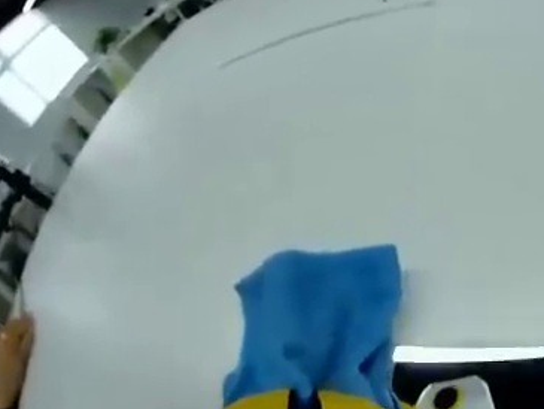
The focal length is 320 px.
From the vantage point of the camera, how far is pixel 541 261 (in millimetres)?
104

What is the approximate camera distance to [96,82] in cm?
372.5

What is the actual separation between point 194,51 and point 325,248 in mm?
578

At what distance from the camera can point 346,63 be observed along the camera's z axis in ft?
0.892

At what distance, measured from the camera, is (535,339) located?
0.288ft

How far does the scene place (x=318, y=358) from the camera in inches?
3.88

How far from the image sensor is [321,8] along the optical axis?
0.401 metres

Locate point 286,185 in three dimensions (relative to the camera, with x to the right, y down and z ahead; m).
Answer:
(0.010, -0.013, 0.215)

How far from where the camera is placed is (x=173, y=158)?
13.09 inches

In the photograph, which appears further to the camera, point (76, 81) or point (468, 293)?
point (76, 81)

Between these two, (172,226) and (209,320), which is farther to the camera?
(172,226)

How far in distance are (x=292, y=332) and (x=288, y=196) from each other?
11.6cm

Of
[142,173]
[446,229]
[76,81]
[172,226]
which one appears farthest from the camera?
[76,81]

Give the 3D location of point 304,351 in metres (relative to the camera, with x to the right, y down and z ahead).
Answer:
(0.011, 0.051, 0.100)

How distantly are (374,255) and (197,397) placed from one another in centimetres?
13.2

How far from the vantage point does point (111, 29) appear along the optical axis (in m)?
3.292

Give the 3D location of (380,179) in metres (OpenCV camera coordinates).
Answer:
(0.064, -0.016, 0.179)

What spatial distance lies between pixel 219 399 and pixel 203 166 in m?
0.202

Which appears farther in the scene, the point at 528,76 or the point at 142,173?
the point at 142,173

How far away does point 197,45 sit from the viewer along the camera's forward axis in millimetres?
614

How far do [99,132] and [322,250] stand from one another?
0.691 m

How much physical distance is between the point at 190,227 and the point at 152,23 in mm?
4263

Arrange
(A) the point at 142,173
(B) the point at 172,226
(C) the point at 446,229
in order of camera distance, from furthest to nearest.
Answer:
(A) the point at 142,173 → (B) the point at 172,226 → (C) the point at 446,229
